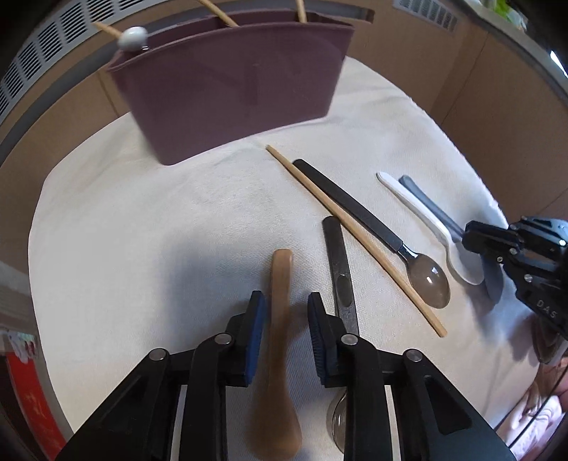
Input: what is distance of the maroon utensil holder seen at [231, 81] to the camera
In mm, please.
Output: 119mm
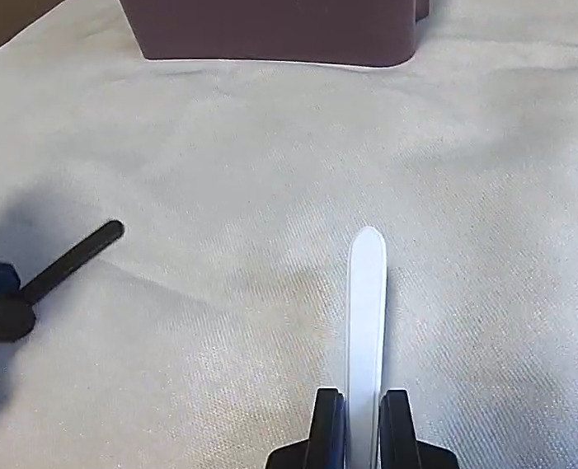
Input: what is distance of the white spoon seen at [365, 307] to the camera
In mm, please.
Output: 151mm
